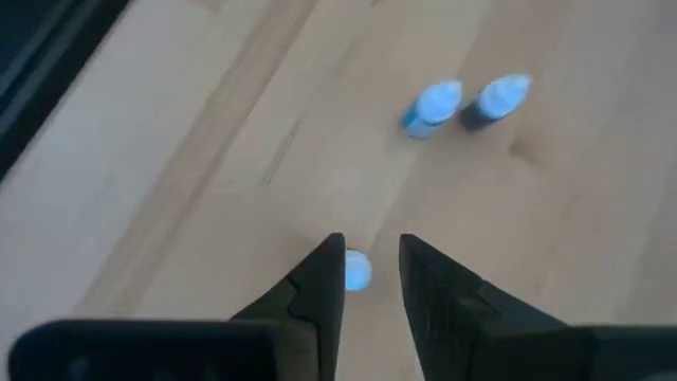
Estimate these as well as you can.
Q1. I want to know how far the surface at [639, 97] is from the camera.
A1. 21.2 cm

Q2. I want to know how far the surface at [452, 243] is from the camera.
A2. 18.1 cm

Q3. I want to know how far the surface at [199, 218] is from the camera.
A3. 16.4 cm

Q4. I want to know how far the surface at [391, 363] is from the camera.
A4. 16.3 cm

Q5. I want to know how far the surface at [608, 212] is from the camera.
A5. 19.8 cm

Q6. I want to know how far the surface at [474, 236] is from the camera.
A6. 18.4 cm

